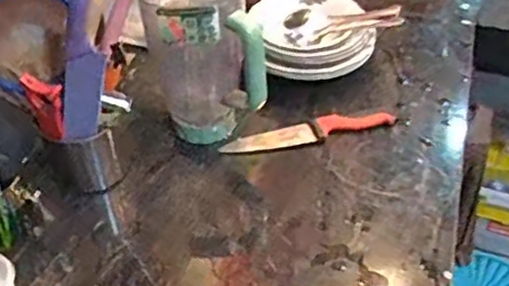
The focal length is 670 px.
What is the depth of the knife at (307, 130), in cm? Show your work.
Edge pixels: (221, 153), (389, 112)
Real span across the view ≈ 25.0 cm
Span in pixels = √((389 - 221)² + (153 - 112)²) = 173 px
Distance = focal length · real span / span in pixels = 670 · 25.0 / 173 = 96.8 cm
